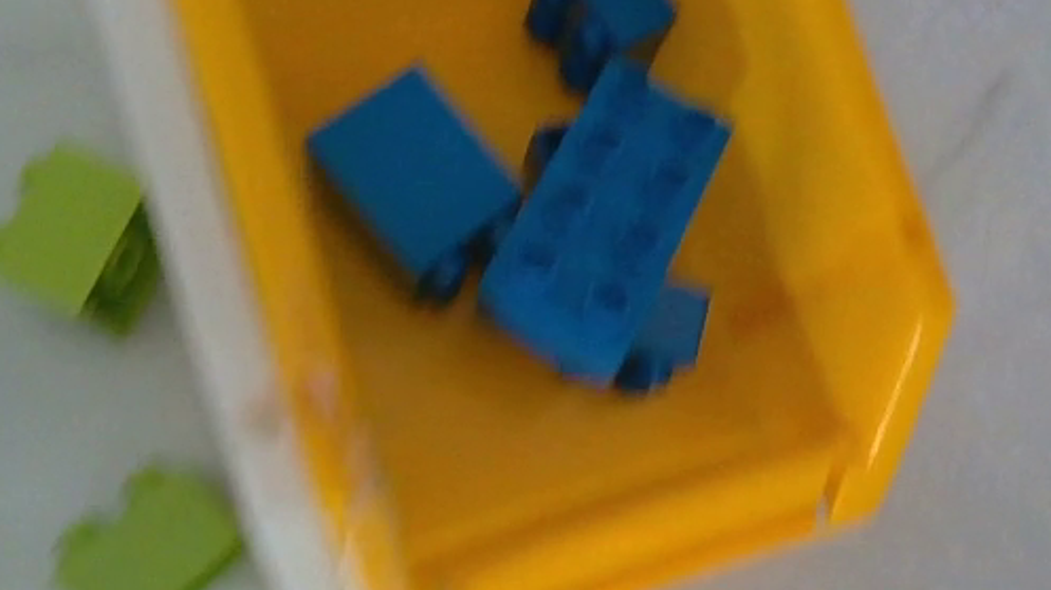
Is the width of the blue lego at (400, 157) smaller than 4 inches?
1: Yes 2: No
1
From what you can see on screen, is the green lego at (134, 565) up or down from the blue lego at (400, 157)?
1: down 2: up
1
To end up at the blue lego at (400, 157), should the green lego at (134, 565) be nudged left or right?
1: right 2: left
1
